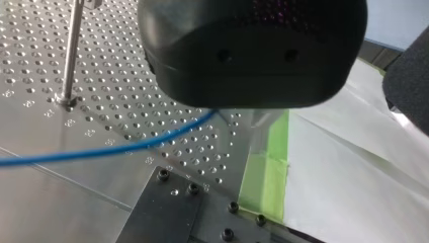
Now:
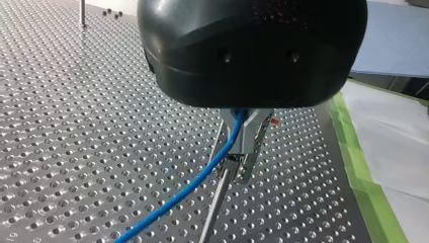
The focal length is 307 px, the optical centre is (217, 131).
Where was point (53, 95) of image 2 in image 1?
out of view
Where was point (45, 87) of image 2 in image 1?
out of view
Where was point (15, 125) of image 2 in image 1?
out of view
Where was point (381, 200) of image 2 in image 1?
[282, 120]
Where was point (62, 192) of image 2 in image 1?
out of view
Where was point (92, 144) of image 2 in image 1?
out of view
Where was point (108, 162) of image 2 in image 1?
[14, 12]
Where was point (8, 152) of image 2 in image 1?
out of view
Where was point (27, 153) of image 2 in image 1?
out of view
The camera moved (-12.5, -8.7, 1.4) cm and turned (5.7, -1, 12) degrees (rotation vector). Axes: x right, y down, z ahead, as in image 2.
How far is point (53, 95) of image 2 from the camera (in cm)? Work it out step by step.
Match in image 1: out of view, so can't triangulate
Estimated depth ~ 44.2 cm
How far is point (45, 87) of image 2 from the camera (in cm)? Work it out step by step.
Match in image 1: out of view, so can't triangulate
Estimated depth ~ 45.3 cm
